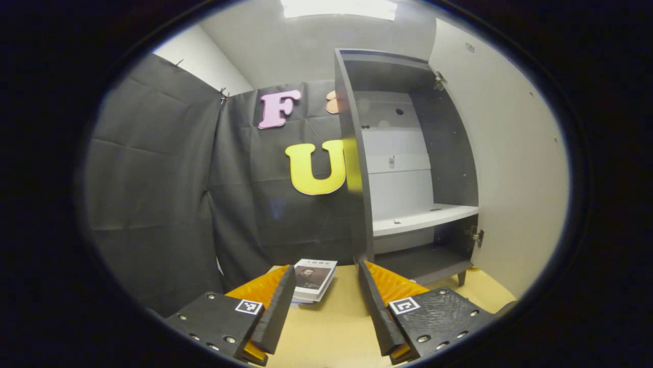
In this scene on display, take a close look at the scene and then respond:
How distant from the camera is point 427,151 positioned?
63.7cm

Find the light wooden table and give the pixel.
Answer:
(326,332)

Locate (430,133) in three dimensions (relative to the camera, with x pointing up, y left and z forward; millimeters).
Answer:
(263, -469, 575)

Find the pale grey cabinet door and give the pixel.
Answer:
(510, 163)

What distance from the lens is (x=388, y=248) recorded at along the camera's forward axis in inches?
22.69

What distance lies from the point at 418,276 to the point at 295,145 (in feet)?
3.003

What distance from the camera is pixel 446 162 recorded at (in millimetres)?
499

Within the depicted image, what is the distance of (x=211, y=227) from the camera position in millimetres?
767

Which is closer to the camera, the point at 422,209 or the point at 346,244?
the point at 422,209

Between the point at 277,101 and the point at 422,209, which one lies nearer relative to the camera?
the point at 422,209

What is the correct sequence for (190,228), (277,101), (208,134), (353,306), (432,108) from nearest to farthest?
1. (353,306)
2. (432,108)
3. (190,228)
4. (208,134)
5. (277,101)

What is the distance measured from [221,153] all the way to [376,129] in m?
0.921

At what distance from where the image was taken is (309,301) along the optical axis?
1.300 ft

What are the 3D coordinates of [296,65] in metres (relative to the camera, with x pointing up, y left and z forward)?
(2.056, 0.429, 1.768)

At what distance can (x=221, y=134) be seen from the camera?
0.894 m

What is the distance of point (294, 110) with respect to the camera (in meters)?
0.963

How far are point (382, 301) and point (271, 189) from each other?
87.6 centimetres

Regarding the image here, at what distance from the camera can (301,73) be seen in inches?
78.33

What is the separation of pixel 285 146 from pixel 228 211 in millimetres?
563
